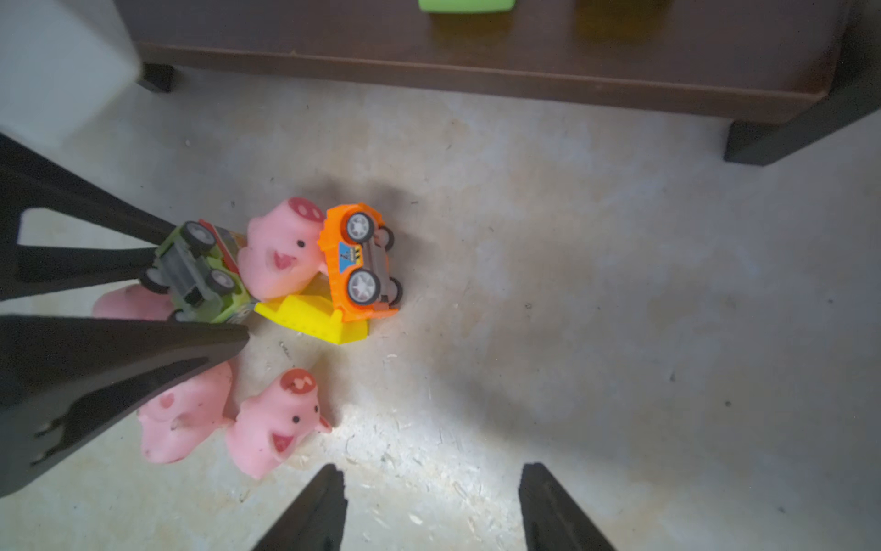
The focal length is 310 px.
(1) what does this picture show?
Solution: a few pink toy pigs and some small toy vehicles lying on a pale floor, seen from above by a gripper's camera.
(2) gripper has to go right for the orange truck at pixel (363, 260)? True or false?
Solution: False
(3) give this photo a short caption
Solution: toy pigs and trucks on the floor
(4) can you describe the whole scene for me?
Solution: pink toy pigs, an orange toy vehicle, a green one and a yellow piece are scattered on a pale, speckled floor, partly hidden by black bars on the left. a dark brown piece of furniture with something green on it runs along the top. two dark gripper tips poke in at the bottom.
